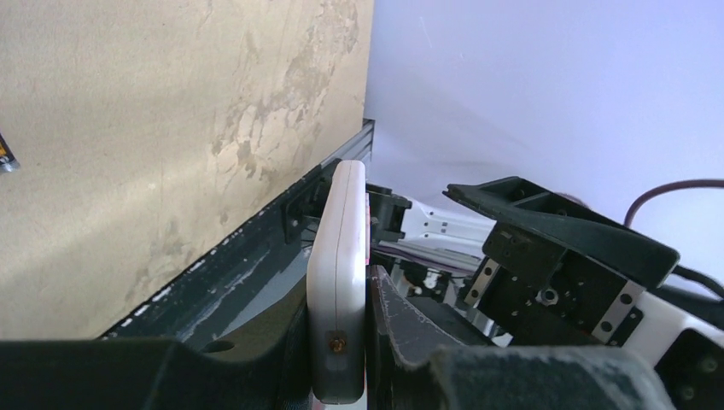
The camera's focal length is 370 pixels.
The range from the camera to the surface at (663, 48) is 23.3 inches.
Taking the surface at (359, 203) as the reference, the surface at (627, 155) is farther away by 21.2 inches.
The picture puts the surface at (569, 21) at a depth of 24.3 inches.
The direct distance between the surface at (663, 48) and the surface at (459, 26) works out to 13.1 inches.
